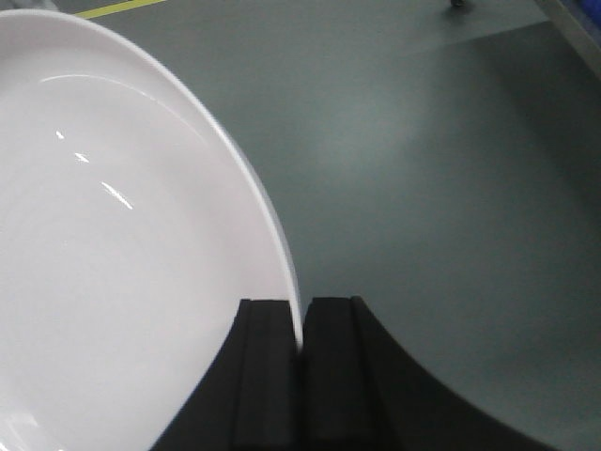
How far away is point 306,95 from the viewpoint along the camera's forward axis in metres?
1.641

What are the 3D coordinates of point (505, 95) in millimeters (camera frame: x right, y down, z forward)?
(687, -386, 1563)

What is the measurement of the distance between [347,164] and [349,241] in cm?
26.9

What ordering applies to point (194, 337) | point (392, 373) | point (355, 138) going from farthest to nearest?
1. point (355, 138)
2. point (194, 337)
3. point (392, 373)

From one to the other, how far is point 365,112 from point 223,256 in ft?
4.895

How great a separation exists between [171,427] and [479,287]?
1283 mm

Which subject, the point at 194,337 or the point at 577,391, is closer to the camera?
the point at 194,337

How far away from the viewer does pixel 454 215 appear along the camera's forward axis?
1.351 metres

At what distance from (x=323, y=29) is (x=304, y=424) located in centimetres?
188.2

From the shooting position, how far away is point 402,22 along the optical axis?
179.1cm

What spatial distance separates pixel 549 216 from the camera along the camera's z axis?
1321 millimetres

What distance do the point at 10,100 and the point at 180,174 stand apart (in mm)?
68

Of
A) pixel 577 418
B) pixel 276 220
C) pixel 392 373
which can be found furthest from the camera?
pixel 577 418

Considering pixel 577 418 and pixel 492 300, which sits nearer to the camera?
pixel 577 418

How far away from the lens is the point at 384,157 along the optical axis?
1476mm

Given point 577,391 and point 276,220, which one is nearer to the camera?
point 276,220

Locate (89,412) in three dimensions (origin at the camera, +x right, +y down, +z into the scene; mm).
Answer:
(-76, 73, 168)

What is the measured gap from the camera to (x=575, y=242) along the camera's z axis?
4.180 ft

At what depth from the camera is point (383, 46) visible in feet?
5.675

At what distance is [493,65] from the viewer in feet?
5.373

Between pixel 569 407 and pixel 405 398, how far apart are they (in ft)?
4.113

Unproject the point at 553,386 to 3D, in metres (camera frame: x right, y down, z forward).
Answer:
(0.599, 0.417, 1.107)

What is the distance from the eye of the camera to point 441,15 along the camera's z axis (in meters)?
1.793
